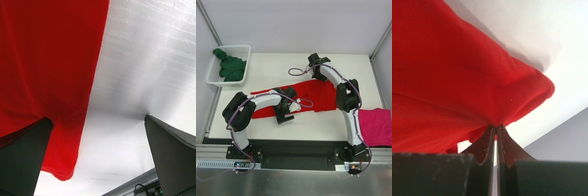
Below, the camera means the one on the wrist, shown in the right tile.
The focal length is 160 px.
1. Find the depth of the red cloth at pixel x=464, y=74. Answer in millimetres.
151
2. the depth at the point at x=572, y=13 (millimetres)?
172
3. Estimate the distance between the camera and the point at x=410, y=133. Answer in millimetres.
168
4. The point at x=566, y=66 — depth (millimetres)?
244
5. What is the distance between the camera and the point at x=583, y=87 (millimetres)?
327
